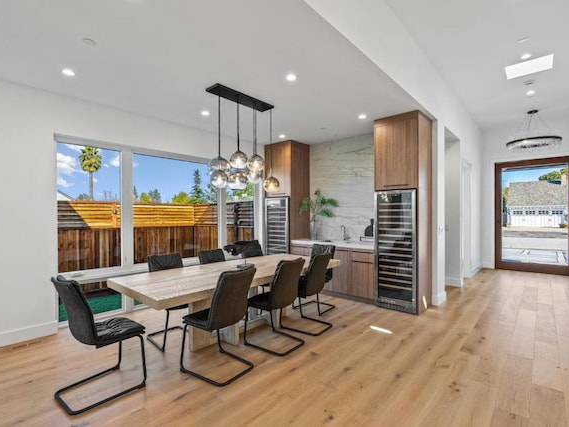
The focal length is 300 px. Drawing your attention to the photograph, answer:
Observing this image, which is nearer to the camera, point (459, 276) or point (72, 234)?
point (72, 234)

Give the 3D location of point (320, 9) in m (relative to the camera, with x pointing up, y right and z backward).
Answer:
(1.42, 0.25, -2.10)

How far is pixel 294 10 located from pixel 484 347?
138 inches

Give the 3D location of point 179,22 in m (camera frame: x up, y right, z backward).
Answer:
(1.44, -0.79, -2.24)

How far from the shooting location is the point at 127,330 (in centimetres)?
232

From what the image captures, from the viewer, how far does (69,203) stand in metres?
3.80

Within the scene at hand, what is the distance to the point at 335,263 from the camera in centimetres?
404

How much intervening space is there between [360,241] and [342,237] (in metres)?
0.40

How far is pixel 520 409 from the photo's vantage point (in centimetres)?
213

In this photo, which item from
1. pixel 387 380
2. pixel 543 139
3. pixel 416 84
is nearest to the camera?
pixel 387 380

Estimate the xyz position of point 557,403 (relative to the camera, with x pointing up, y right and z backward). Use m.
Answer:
(-1.35, 1.94, -2.20)

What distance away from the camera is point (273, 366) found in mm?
2676

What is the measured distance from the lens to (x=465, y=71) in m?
4.23

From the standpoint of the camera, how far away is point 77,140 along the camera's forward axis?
12.3ft

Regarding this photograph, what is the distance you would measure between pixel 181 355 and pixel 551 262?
765cm

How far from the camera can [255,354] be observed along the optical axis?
2899 millimetres

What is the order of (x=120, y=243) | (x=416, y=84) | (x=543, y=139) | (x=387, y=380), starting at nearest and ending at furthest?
1. (x=387, y=380)
2. (x=416, y=84)
3. (x=120, y=243)
4. (x=543, y=139)

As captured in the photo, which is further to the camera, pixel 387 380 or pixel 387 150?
pixel 387 150

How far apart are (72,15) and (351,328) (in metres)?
3.92

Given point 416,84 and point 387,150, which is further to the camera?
point 387,150

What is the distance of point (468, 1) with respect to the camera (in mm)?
2850

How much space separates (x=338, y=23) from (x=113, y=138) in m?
3.23

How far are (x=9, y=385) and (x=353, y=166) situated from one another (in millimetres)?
5243
